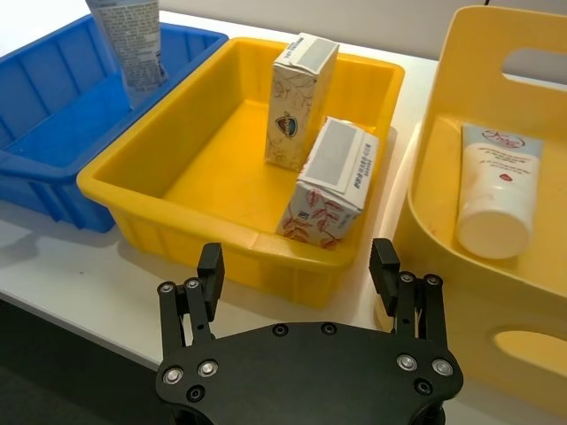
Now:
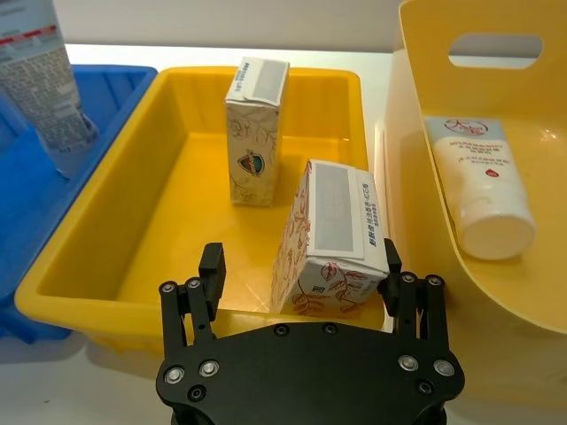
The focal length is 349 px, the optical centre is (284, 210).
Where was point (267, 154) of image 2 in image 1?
[301, 119]
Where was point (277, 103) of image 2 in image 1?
[317, 72]
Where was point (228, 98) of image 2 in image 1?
[276, 61]
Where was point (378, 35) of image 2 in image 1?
[443, 44]
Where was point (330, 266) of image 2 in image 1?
[314, 192]
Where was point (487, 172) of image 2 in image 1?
[502, 175]
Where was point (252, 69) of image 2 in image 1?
[304, 43]
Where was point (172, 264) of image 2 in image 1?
[201, 197]
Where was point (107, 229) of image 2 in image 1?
[156, 153]
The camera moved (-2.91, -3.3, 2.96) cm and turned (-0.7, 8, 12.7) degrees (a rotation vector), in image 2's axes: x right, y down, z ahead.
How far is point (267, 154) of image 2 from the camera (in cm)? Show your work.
Same point in image 1: (301, 119)
Lens distortion: small
Without the rotation = (301, 119) rotated by (0.7, -8, -12.7) degrees = (231, 118)
Parallax in x = 231 − 267 = -36 px
Pixels from centre = 231 − 284 = -53 px
Depth = (focal length × move right − pixels from centre × move ahead) ÷ parallax = (349 × (-2.91) − (-53) × 2.96) ÷ (-36) = (-1015.59 − (-156.88)) ÷ (-36) = -858.71 ÷ (-36) = 23.9 cm
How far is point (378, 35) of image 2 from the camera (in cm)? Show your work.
Same point in image 1: (443, 44)
Lens distortion: small
Without the rotation = (443, 44) rotated by (0.7, -8, -12.7) degrees = (350, 22)
Parallax in x = 350 − 378 = -28 px
Pixels from centre = 350 − 284 = 66 px
Depth = (focal length × move right − pixels from centre × move ahead) ÷ parallax = (349 × (-2.91) − 66 × 2.96) ÷ (-28) = (-1015.59 − 195.36) ÷ (-28) = -1210.95 ÷ (-28) = 43.2 cm
